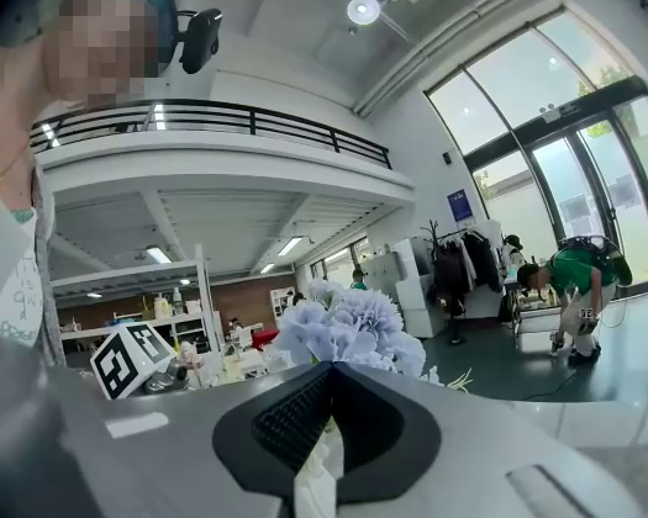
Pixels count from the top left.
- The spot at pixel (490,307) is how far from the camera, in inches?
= 80.8
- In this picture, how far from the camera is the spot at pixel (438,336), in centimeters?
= 243.0
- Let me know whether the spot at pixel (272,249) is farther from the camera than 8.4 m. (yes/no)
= no
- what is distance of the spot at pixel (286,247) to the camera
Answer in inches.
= 162.3
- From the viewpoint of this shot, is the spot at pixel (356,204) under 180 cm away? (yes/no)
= no
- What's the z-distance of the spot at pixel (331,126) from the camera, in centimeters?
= 283.8
